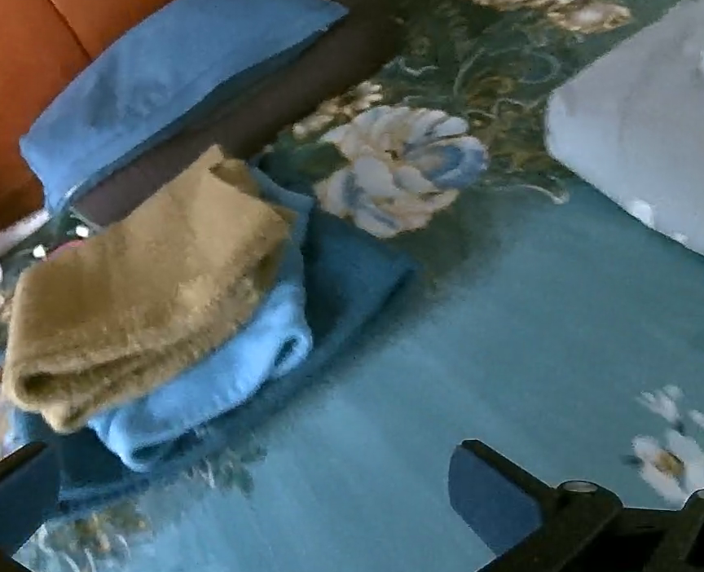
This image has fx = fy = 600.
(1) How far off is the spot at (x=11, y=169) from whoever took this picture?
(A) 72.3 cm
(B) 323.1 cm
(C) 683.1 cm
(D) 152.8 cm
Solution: A
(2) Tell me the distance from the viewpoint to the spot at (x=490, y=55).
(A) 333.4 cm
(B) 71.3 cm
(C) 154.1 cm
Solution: B
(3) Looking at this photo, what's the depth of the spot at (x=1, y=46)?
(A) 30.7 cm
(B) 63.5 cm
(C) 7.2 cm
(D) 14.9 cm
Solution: B
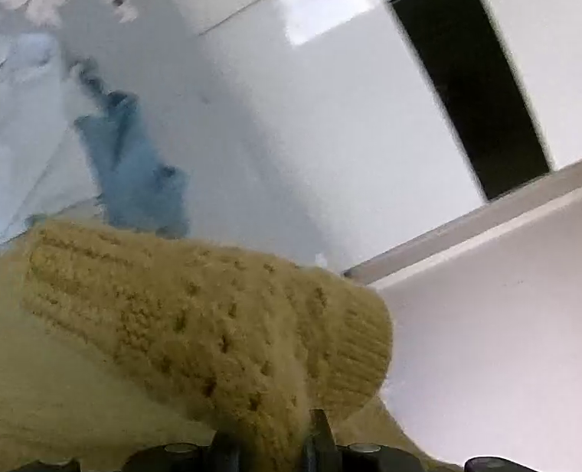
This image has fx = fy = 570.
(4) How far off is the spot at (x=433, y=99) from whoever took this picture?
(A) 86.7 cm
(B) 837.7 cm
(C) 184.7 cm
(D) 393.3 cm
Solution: C
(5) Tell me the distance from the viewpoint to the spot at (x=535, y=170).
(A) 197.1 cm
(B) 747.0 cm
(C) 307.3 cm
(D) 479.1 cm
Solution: A
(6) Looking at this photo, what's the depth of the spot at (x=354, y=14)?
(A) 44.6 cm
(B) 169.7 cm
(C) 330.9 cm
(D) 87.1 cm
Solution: B
